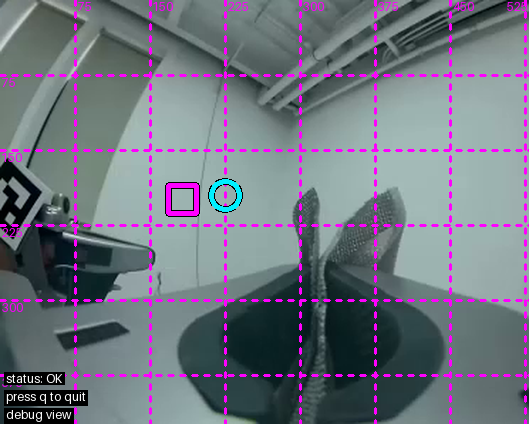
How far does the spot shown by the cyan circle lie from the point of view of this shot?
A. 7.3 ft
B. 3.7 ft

A

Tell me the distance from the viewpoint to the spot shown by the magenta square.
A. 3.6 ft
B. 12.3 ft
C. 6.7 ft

C

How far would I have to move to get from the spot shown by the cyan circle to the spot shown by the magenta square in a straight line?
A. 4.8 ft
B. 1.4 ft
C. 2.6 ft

B

